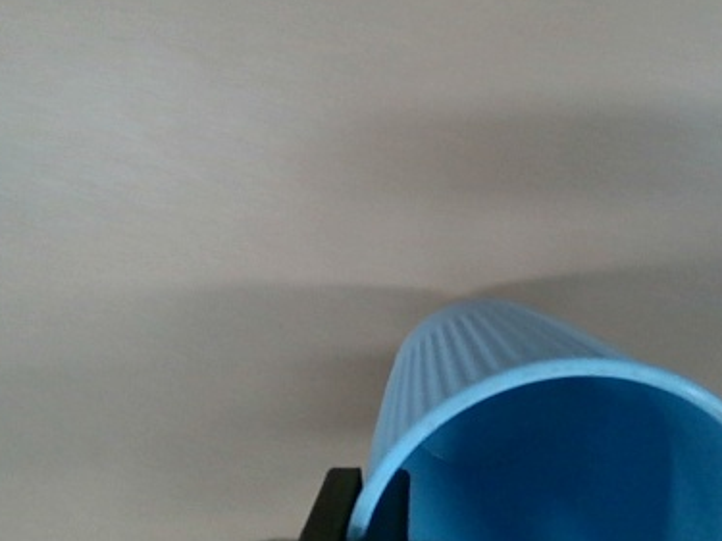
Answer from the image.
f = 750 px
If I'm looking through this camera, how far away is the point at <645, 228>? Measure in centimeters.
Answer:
25.1 cm
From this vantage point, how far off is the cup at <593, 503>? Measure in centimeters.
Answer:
20.8 cm
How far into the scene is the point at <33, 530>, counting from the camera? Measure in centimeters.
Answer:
27.3 cm
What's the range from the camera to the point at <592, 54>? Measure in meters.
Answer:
0.242 m
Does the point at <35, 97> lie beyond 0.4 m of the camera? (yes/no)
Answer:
No
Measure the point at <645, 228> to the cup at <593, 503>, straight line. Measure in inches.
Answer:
3.8 in
